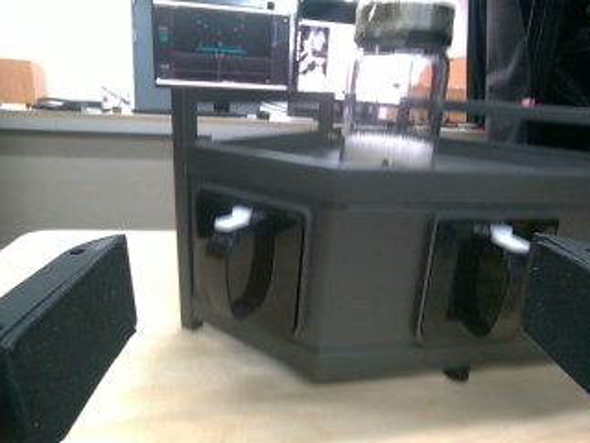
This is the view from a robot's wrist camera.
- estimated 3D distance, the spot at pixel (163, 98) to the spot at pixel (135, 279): 1.55 m.
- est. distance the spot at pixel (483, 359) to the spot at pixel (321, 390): 0.13 m.
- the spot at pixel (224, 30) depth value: 1.78 m.
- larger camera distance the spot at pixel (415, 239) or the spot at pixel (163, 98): The spot at pixel (163, 98).
